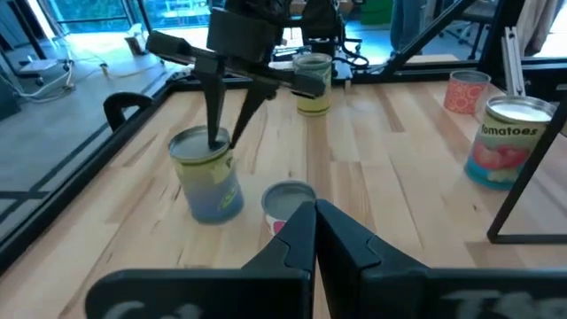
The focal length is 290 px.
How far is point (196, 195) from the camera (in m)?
0.319
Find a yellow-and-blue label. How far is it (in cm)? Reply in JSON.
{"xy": [209, 182], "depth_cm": 31.1}
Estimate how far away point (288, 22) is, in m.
0.298
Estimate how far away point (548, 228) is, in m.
0.308
